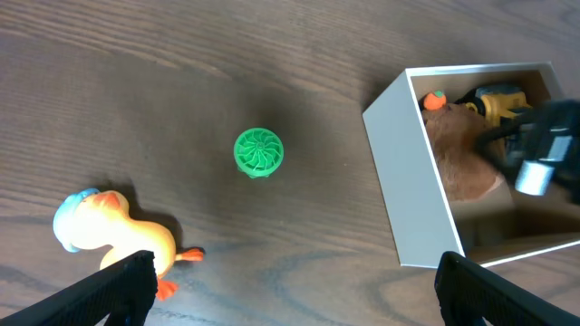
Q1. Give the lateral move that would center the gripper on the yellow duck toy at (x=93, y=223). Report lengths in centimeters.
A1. Left 16.4 centimeters.

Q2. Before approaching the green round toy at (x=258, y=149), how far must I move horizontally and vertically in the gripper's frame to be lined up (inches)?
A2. Left 1.3 inches; down 1.9 inches.

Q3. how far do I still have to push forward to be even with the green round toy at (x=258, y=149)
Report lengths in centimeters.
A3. Approximately 20.5 centimeters.

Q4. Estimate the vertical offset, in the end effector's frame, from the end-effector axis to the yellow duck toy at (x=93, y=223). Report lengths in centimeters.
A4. Down 7.9 centimeters.

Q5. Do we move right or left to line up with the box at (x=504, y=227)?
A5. Right.

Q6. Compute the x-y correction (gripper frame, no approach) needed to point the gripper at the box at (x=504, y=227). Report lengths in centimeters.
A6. Right 26.7 centimeters; down 16.2 centimeters.

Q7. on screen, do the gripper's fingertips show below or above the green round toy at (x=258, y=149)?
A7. Below.

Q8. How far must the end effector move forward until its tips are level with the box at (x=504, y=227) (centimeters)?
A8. Approximately 22.4 centimeters.

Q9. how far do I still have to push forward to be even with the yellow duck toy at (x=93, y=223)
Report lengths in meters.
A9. Approximately 0.123 meters.

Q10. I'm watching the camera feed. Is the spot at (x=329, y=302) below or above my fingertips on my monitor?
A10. Below.

